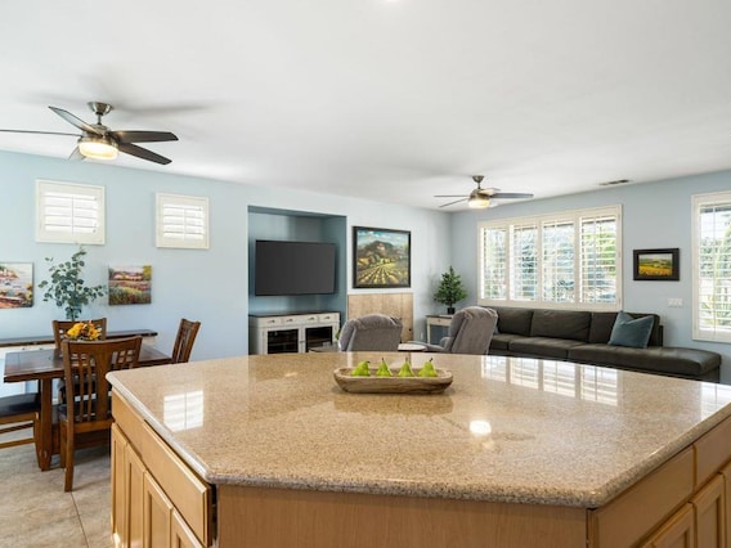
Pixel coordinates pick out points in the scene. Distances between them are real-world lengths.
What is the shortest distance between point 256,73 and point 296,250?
13.1 ft

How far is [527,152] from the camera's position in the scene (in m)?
4.62

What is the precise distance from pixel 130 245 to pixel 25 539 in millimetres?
3325

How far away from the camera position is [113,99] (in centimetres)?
314

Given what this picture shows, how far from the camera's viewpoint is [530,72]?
286 centimetres

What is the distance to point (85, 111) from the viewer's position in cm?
335

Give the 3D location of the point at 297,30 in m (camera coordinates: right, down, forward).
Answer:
(-0.35, -1.26, 2.36)

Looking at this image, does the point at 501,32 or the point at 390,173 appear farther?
the point at 390,173

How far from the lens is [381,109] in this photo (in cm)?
345

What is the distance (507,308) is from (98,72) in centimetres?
651

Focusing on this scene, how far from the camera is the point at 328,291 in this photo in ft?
23.3

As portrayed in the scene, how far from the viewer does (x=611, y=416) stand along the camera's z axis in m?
1.48

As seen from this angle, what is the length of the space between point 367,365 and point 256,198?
186 inches

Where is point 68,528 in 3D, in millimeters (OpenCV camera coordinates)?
(-1629, 1395, 2467)

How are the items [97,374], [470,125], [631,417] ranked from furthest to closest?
[470,125] > [97,374] > [631,417]

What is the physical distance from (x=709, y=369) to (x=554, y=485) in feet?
17.8

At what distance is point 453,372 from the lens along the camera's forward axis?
2.15m

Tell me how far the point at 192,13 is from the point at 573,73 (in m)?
2.23

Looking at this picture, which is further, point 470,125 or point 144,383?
point 470,125

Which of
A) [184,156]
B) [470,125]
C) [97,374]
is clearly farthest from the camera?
[184,156]

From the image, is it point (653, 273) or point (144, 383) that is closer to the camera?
point (144, 383)

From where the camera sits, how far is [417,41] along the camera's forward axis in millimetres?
2491

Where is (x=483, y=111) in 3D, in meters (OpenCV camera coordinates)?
(0.88, -1.22, 3.49)
